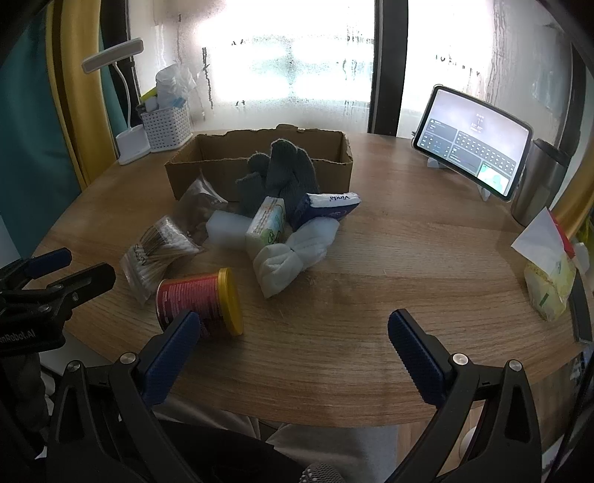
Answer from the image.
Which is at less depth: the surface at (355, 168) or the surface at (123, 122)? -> the surface at (355, 168)
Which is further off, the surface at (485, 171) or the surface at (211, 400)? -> the surface at (485, 171)
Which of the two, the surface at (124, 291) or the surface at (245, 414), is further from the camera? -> the surface at (124, 291)
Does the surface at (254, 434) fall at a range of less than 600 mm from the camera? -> yes
